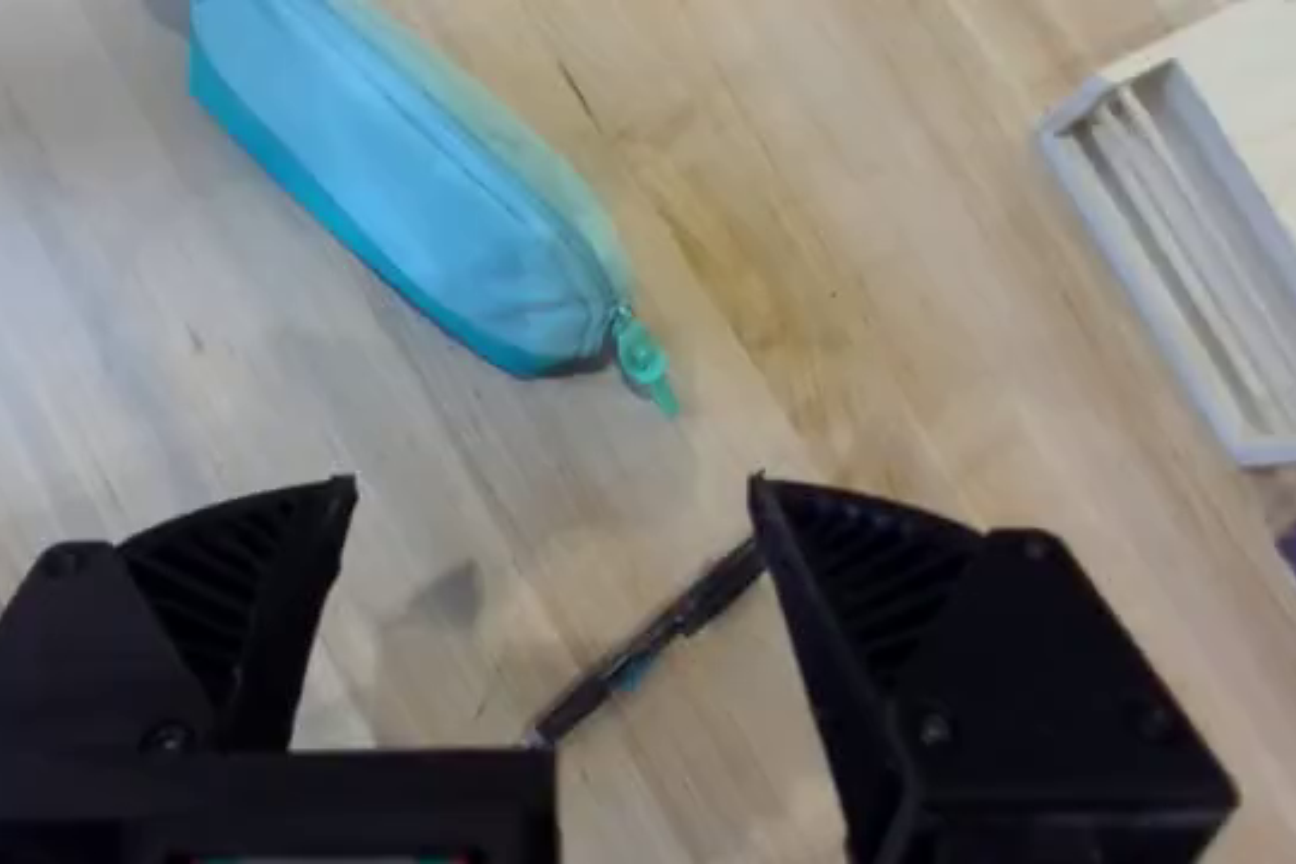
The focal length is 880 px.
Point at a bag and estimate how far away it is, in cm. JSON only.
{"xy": [404, 178], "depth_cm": 33.2}
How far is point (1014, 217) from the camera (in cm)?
41.9
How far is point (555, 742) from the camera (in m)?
0.369
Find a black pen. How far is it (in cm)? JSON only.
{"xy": [656, 634], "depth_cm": 37.8}
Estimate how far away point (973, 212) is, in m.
0.419
